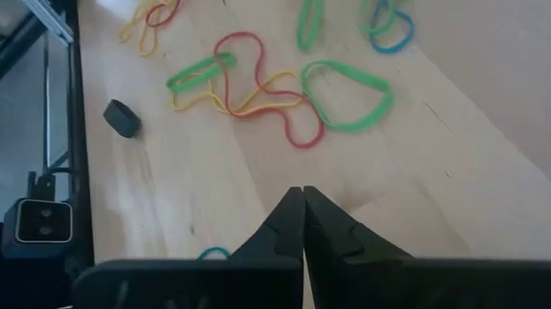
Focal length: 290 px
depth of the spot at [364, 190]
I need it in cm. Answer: 17.1 cm
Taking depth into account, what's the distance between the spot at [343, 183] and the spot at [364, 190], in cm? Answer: 1.4 cm
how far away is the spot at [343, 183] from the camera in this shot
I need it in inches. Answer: 7.0 in
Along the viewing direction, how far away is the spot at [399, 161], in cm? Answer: 16.7 cm
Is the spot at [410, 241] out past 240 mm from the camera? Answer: no
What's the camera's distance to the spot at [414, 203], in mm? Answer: 156 mm
